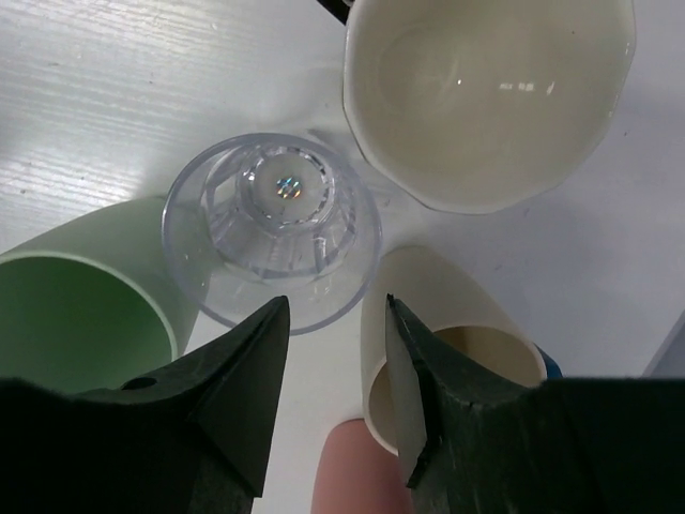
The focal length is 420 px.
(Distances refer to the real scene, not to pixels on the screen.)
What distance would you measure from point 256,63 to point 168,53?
0.143 ft

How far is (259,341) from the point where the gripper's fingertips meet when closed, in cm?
4.8

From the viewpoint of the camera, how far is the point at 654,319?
29.8 cm

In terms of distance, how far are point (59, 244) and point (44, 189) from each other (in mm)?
120

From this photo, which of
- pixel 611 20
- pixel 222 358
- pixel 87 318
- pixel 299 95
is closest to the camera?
pixel 222 358

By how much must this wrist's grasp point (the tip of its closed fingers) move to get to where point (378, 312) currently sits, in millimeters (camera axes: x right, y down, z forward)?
(18, 9, 51)

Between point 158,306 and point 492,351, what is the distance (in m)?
0.152

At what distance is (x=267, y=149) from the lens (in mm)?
222

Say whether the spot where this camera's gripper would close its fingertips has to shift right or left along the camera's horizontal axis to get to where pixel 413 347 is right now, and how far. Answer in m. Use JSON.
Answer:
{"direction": "right", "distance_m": 0.020}

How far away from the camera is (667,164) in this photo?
0.821 ft

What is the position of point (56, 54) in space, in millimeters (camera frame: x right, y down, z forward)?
(-146, -99, 206)

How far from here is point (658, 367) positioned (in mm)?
319

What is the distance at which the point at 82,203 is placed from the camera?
23.8 centimetres

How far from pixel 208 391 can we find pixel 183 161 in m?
0.189

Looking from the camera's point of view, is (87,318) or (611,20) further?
(87,318)

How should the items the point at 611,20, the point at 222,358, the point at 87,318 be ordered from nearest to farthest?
the point at 222,358 < the point at 611,20 < the point at 87,318

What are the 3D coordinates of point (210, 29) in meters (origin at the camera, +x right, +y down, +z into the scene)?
(-0.069, -0.111, 0.206)

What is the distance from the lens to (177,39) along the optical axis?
0.679ft

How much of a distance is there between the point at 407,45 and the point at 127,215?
0.154 m

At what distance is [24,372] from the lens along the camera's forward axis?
167 millimetres

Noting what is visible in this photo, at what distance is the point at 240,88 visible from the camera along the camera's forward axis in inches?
8.59

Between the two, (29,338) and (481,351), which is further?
(481,351)

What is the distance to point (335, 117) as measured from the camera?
227mm

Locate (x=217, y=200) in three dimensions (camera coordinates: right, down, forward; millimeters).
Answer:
(-67, -27, 211)

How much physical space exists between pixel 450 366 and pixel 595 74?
0.102m

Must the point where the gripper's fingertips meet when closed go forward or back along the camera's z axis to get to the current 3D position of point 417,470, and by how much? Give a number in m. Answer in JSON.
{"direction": "back", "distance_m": 0.072}
